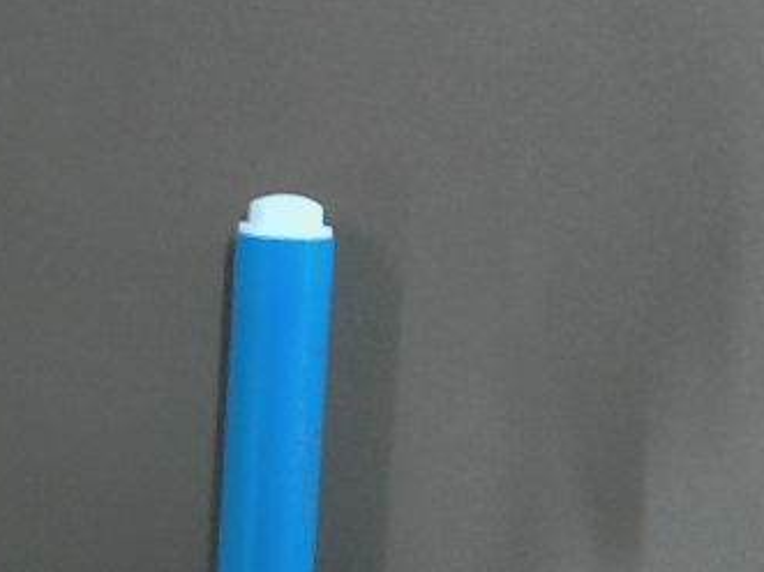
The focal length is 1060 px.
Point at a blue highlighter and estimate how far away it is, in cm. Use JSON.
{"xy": [285, 243], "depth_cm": 16.7}
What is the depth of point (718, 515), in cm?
17.9
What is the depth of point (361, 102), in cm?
18.0
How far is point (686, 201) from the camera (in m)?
0.18
